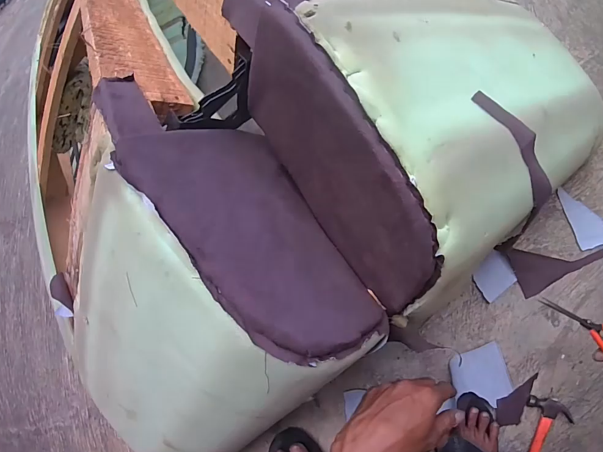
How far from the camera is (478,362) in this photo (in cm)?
54.7

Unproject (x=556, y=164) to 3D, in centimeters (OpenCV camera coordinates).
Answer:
(29.3, -7.6, 36.1)

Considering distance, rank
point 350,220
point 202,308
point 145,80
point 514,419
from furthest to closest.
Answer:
point 514,419 > point 145,80 > point 350,220 > point 202,308

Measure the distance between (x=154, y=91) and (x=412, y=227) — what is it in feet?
1.104

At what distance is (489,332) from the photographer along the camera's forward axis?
1.819 ft

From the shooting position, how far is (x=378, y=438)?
29.0 cm

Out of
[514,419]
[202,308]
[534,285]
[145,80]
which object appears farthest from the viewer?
[534,285]

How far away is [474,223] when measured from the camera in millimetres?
290

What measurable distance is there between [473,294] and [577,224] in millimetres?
245

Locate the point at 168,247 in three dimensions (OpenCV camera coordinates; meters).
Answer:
(-0.109, 0.017, 0.291)

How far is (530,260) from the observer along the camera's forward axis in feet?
1.853

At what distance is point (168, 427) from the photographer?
40.9cm

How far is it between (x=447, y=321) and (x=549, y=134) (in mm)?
356

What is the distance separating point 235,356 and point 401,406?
160 mm

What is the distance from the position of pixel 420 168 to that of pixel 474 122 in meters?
0.087

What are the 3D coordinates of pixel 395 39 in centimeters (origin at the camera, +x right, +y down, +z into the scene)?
(8.1, -17.9, 31.9)

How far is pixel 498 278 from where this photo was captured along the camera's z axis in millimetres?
564

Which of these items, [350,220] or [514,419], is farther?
[514,419]

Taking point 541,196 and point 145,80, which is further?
point 145,80

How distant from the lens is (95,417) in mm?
725

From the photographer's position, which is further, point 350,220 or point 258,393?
point 350,220

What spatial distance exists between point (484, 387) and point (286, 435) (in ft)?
1.160

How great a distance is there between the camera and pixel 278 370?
282 mm
